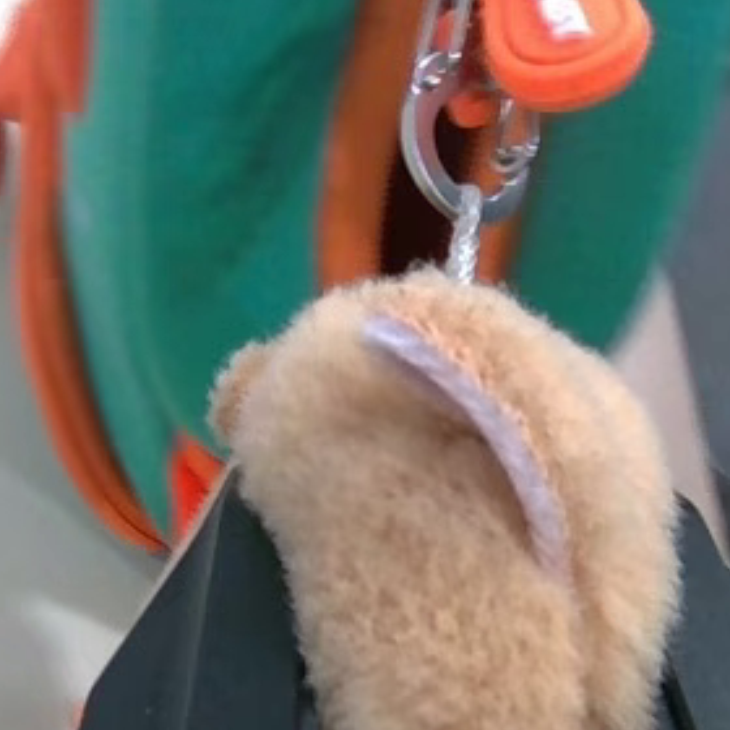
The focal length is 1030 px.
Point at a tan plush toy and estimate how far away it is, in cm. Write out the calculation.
Position in the image: (454, 481)
Endpoints: (317, 706), (673, 615)
Size in the image = sqrt((673 - 317)**2 + (706 - 615)**2) = 367 px
Actual size ~ 2.3 cm
Depth = focal length * actual size / size in the image = 1030 * 2.3 / 367 = 6.5 cm
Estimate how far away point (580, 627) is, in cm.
6.3
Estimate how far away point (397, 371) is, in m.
0.07
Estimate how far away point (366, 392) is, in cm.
6.9
